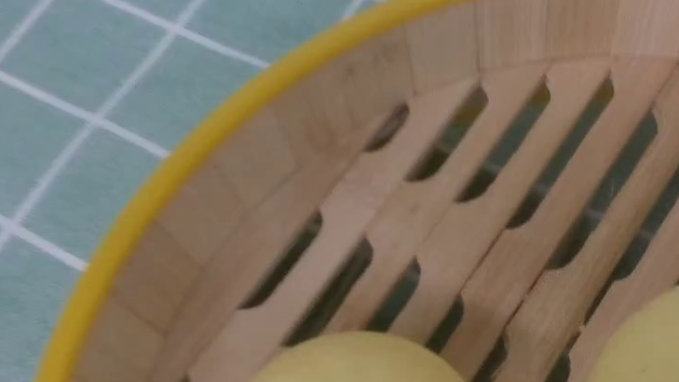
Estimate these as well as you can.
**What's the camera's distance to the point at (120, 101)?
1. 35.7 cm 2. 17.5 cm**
1. 35.7 cm

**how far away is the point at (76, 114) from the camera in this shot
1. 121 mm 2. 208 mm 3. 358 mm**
3. 358 mm

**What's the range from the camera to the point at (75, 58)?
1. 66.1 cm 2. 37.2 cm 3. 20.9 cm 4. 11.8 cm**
2. 37.2 cm

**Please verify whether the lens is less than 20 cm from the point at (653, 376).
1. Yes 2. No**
1. Yes

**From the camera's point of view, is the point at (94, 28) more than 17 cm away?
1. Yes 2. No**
1. Yes

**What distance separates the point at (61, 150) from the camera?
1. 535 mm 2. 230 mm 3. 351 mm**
3. 351 mm

